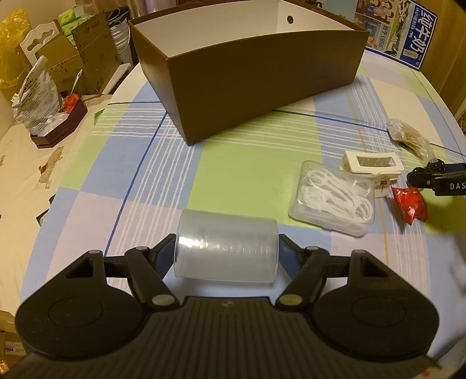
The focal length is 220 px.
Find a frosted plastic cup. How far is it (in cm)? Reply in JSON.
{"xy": [225, 251], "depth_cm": 13.5}
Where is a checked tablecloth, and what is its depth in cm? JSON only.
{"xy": [233, 163], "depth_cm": 24.7}
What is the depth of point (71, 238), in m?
0.20
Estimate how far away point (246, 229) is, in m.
0.14
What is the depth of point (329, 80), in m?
0.29
